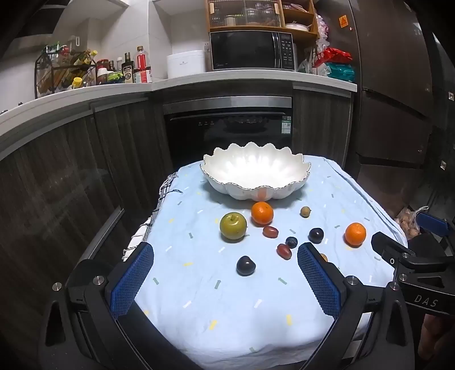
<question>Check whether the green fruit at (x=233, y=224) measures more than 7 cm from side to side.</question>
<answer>no</answer>
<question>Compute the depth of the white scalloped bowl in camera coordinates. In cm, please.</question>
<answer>50.7 cm</answer>
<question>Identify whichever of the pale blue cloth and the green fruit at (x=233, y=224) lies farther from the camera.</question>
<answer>the green fruit</answer>
